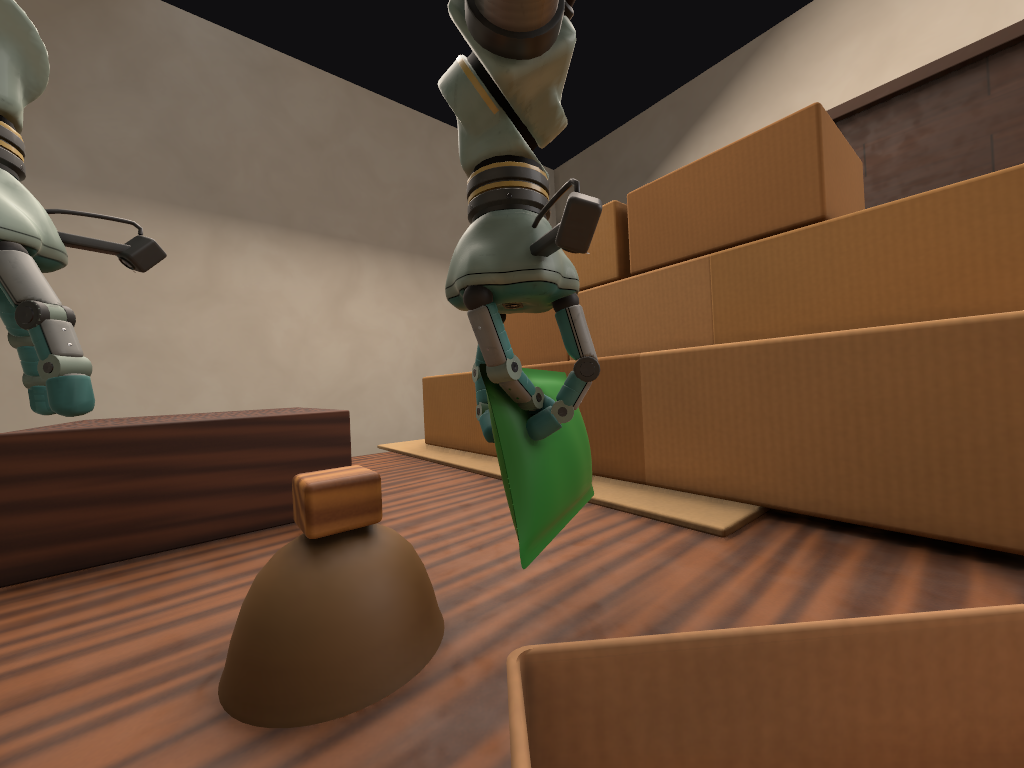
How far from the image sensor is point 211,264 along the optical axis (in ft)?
6.62

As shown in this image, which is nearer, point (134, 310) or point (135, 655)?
point (135, 655)

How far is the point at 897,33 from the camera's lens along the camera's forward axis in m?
1.84

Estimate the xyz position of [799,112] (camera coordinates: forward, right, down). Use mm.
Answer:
(674, 493, -465)

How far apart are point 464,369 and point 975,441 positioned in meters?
2.69

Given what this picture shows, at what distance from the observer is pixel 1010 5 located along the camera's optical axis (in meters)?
1.59

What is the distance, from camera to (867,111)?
1.54 meters

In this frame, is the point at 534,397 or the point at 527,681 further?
the point at 534,397

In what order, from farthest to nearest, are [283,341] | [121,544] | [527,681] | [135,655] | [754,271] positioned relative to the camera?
[283,341], [754,271], [121,544], [135,655], [527,681]

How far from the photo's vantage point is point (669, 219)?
863 millimetres

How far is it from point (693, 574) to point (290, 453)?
542mm

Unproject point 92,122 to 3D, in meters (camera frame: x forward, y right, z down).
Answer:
(1.769, -1.886, -1.176)

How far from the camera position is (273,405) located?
85.31 inches

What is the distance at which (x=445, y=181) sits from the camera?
289.5 cm

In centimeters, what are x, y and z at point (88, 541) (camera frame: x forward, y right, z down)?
(44.7, -48.1, 17.9)

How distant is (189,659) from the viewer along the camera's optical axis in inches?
11.10

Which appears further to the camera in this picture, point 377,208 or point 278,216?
point 377,208

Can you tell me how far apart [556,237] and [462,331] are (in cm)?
278.3

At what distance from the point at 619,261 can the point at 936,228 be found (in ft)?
1.79

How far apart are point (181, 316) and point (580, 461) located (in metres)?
2.35

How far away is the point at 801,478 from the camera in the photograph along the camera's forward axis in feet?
1.57

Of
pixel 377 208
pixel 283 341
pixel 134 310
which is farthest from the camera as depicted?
pixel 377 208

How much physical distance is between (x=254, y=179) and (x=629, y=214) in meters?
2.19
